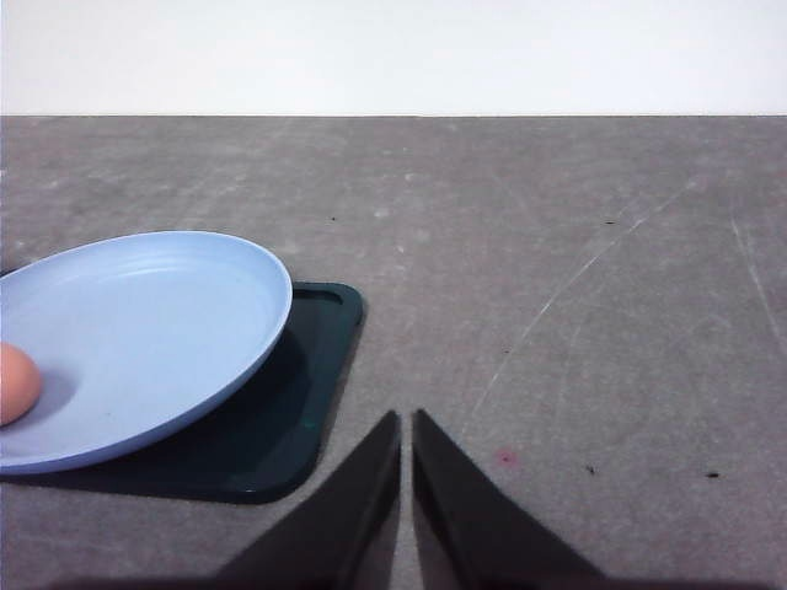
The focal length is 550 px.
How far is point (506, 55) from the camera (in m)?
0.648
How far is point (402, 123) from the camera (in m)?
0.674
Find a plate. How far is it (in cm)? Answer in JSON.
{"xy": [143, 328], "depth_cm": 32.9}
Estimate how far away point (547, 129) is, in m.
0.637
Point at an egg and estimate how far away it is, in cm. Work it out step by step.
Location: (20, 377)
Edges: (20, 349), (20, 416)
Apparent size = 416 - 349 = 67 px
Real size ≈ 3.2 cm
Distance from the camera = focal length × real size / apparent size = 550 × 3.2 / 67 = 26.3 cm
